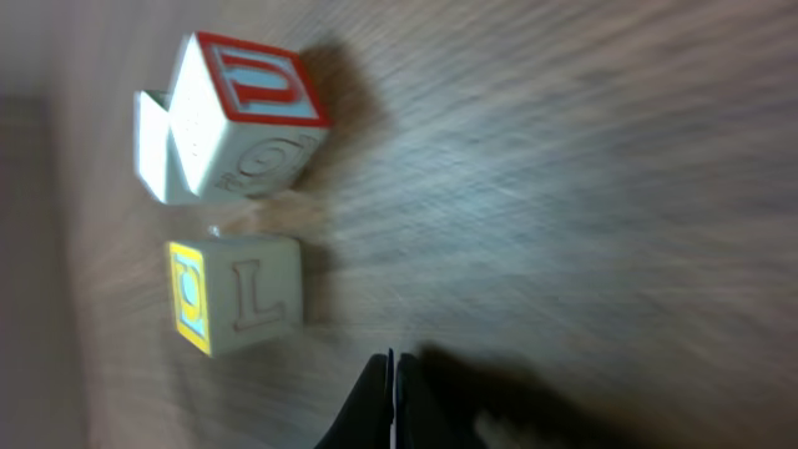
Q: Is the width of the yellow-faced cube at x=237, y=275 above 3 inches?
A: No
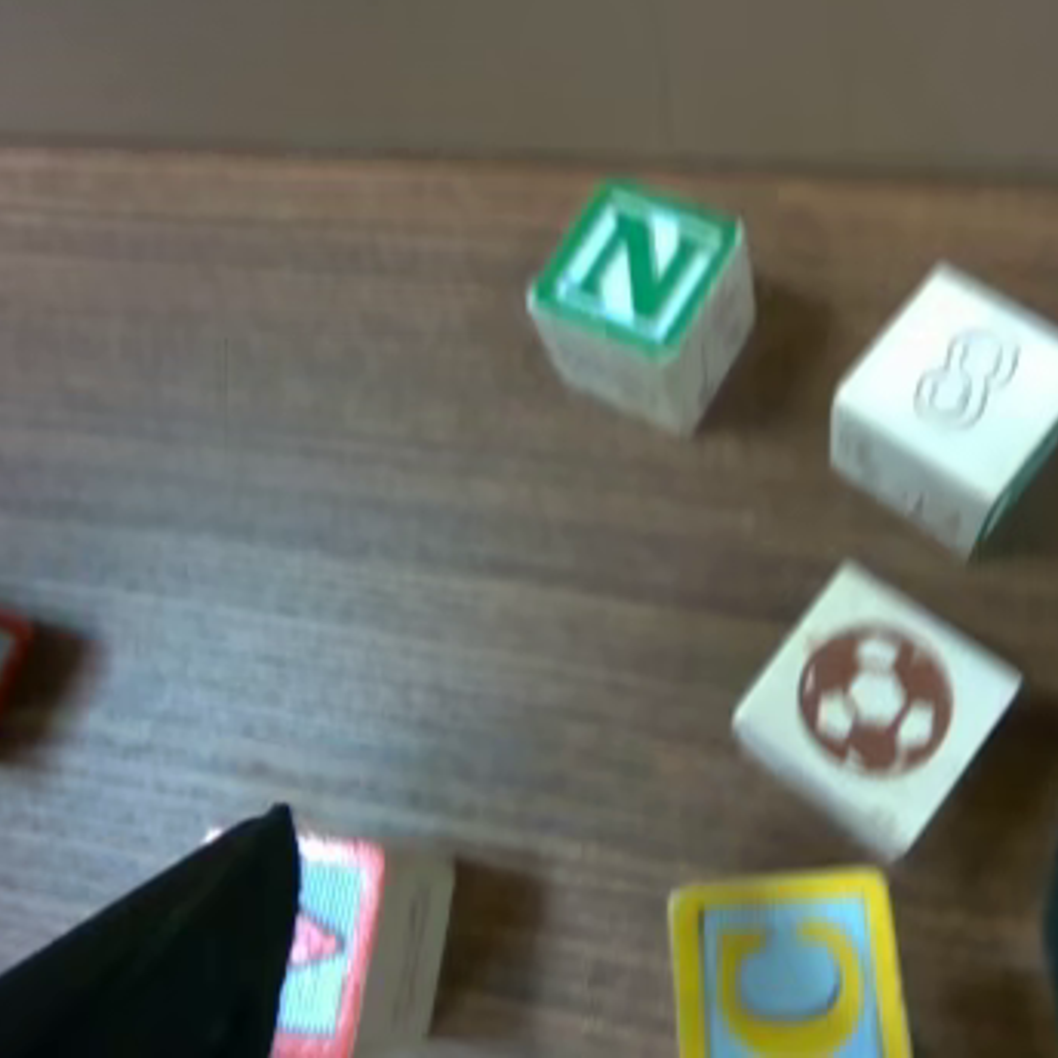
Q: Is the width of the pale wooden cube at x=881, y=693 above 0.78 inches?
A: Yes
